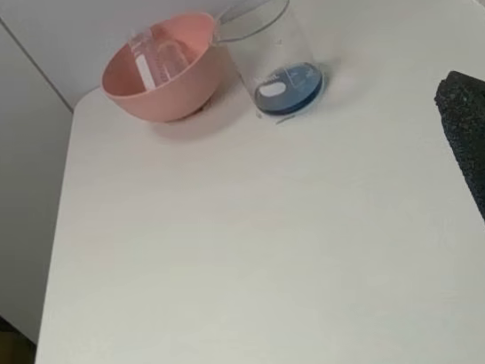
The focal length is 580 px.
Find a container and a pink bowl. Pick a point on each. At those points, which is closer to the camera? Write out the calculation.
Container: pixel (259, 35), depth ≈ 52.2 cm
Pink bowl: pixel (172, 101), depth ≈ 61.1 cm
Depths: 52.2 < 61.1
Closer to the camera: container
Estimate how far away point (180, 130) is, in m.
0.64
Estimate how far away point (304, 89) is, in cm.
55.6
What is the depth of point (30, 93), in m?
0.84
